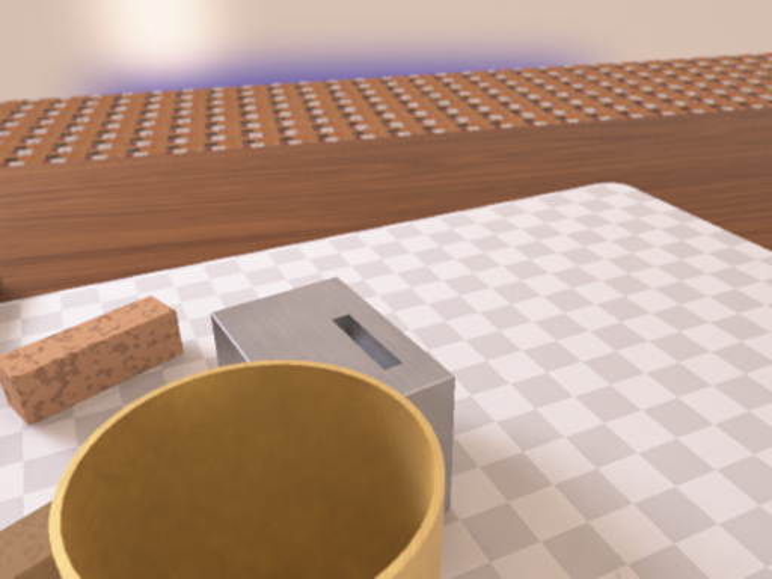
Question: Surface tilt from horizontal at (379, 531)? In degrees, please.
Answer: 88

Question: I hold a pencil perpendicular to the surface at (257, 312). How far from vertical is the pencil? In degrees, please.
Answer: 0

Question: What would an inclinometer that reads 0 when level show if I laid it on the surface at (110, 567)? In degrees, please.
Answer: 89

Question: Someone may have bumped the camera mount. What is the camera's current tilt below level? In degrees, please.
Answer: 29

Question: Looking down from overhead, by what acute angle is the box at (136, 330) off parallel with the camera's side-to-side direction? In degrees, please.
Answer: 46

